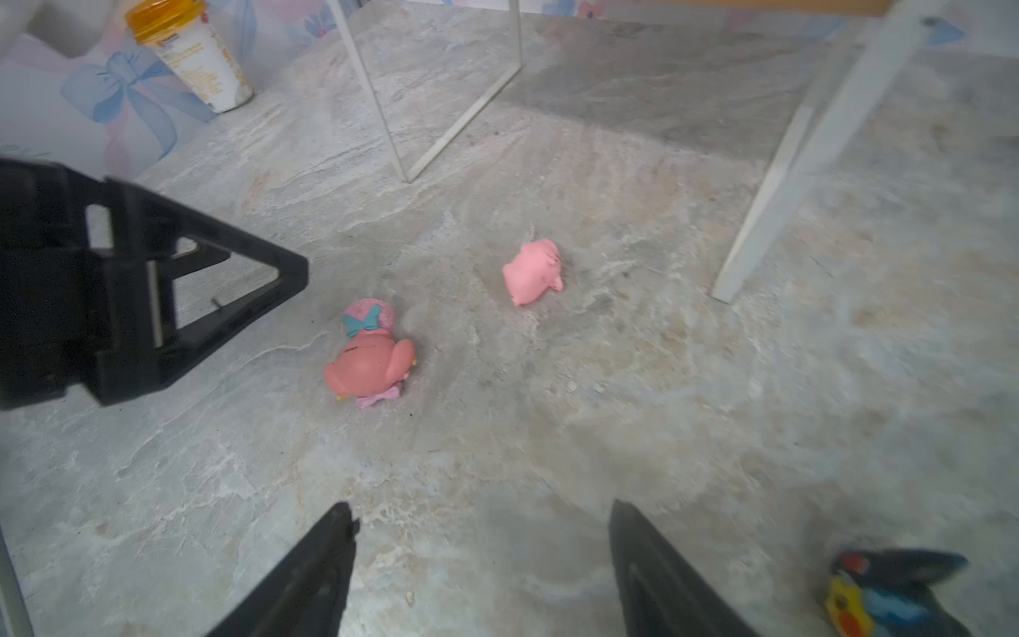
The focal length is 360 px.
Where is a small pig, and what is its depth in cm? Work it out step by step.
Pixel: (532, 270)
Edges: (505, 279), (560, 264)
Span in the image = sqrt((560 - 505)**2 + (279 - 264)**2) = 57 px
Physical span ~ 3.8 cm
Depth = focal length * physical span / span in the image = 360 * 3.8 / 57 = 24.0 cm
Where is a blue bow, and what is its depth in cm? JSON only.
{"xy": [97, 87], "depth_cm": 43.8}
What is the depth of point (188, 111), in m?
0.516
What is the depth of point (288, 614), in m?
0.064
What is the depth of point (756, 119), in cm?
30.6
